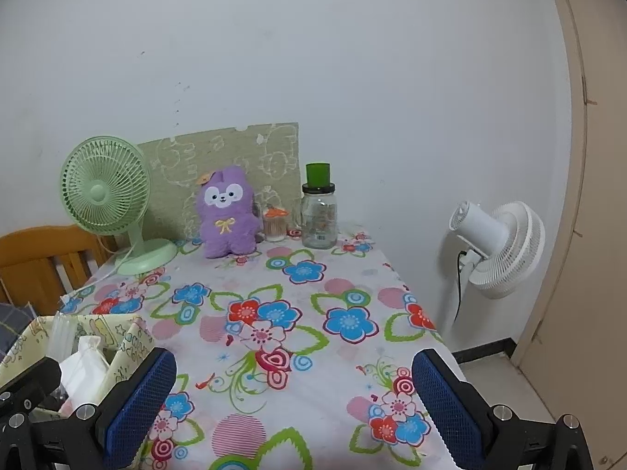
With y pointing up, when moving the mouse from the white floor fan to the white drawstring pouch, is the vertical offset positive or negative?
negative
If the photo were mistakenly rotated 180 degrees and then flipped left-to-right, which side of centre would the pale yellow fabric box @ <129, 346> be on, right or left?
left
Would it be accurate to say the white floor fan is farther from the camera than the white drawstring pouch?
yes
Which way would a fan aimed from the white drawstring pouch at the white floor fan push the air, left or right as seen by the camera?
right
Suppose the white drawstring pouch was accidentally set down in the white floor fan's spot. To return it, should it go right or left in this view?
left
